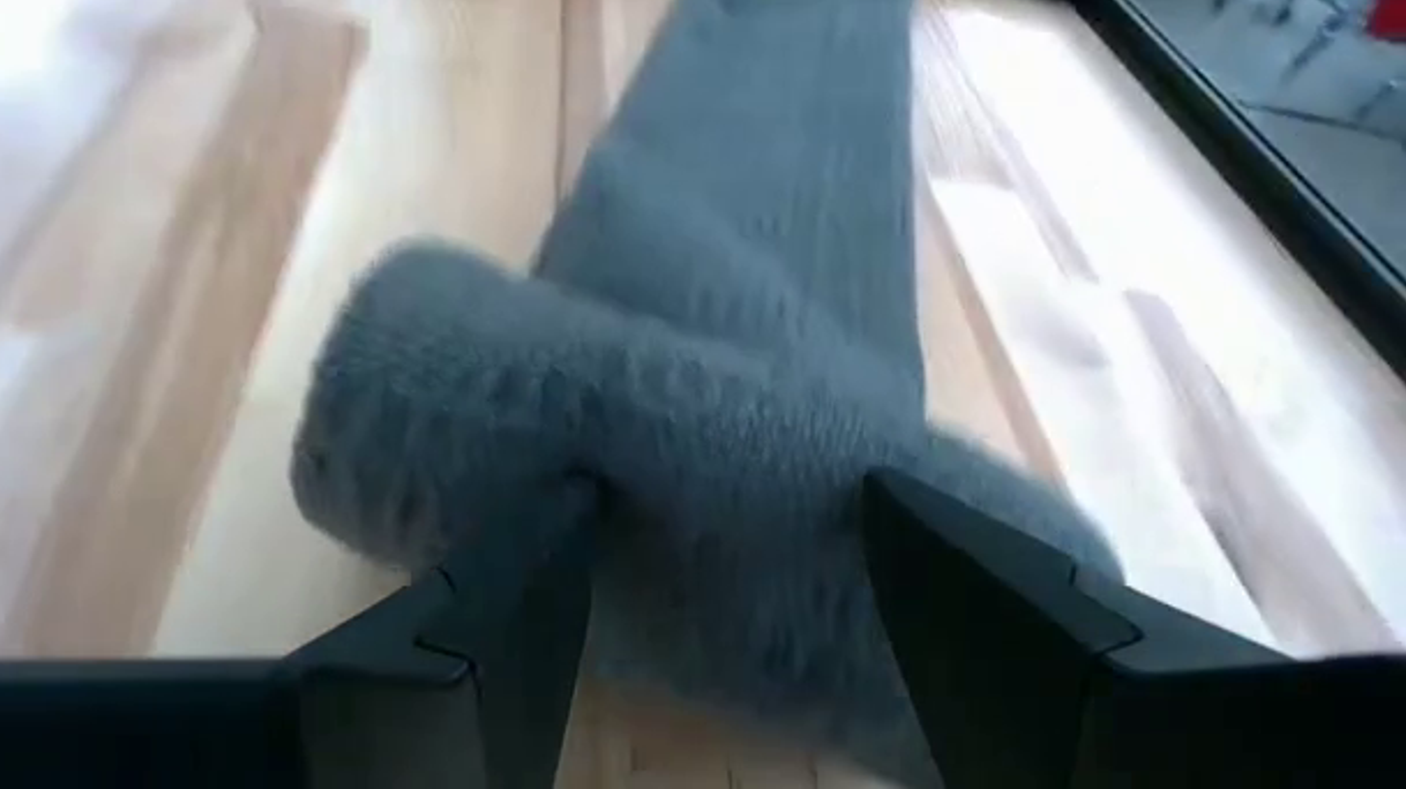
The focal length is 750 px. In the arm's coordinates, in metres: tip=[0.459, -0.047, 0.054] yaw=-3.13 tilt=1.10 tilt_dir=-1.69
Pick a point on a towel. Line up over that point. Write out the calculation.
Towel: pixel (693, 490)
Where the gripper would land: (741, 503)
Offset right in the picture ≈ -0.008 m
Offset up in the picture ≈ 0.000 m
Picture right, in the arm's axes = (cos(yaw), sin(yaw)) = (cos(-3.13), sin(-3.13)) = (-1.000, -0.012)
Picture up, in the arm's axes = (-sin(yaw), cos(yaw)) = (0.012, -1.000)
Move = offset right × picture right + offset up × picture up = -0.008 × (-1.000, -0.012) + 0.000 × (0.012, -1.000) = (0.008, 0.000) m
Goal = tip + move = (0.459, -0.047) + (0.008, 0.000) = (0.467, -0.047) m
Distance to move = √(0.008² + 0.000²) = 0.008 m
Lined up already (within 0.02 m)? 0.008 < 0.02, so yes
